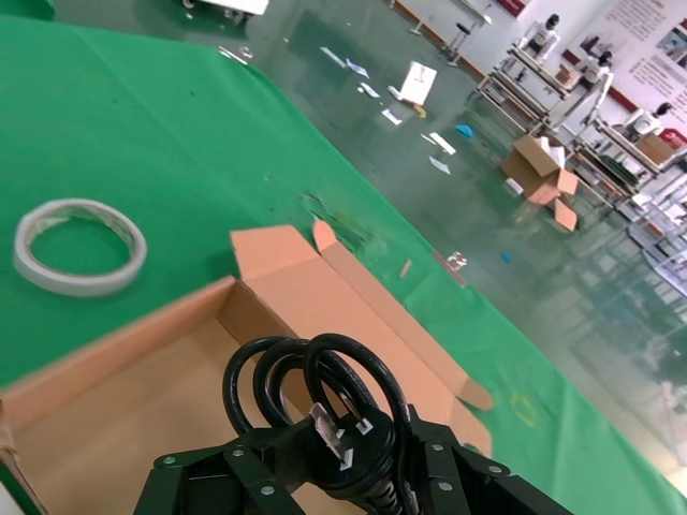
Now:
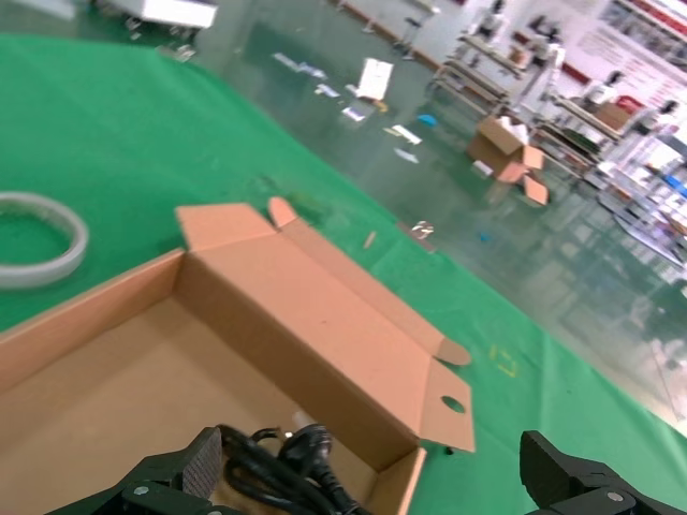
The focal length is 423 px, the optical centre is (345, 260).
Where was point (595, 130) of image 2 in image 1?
[634, 160]
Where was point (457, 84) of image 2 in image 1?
[500, 97]
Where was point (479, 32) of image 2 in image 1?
[528, 47]
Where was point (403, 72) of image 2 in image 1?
[445, 78]
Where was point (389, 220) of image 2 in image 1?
[425, 248]
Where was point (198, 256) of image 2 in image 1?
[247, 285]
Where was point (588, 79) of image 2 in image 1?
[636, 108]
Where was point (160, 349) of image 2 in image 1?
[204, 371]
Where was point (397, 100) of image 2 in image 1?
[436, 105]
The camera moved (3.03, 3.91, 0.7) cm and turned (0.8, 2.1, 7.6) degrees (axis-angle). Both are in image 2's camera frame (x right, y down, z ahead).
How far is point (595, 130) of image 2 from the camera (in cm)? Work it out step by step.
In image 1: (634, 160)
Lens distortion: small
Without the rotation = (634, 160) rotated by (-0.8, -2.1, -7.6) degrees = (596, 133)
Disparity in y = 133 - 130 = 3 px, too small to triangulate
Depth by eye ≈ 578.2 cm
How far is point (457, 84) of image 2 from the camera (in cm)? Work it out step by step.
In image 1: (500, 97)
Lens distortion: small
Without the rotation = (500, 97) rotated by (-0.8, -2.1, -7.6) degrees = (460, 88)
Disparity in y = 88 - 84 = 4 px, too small to triangulate
Depth by eye ≈ 602.3 cm
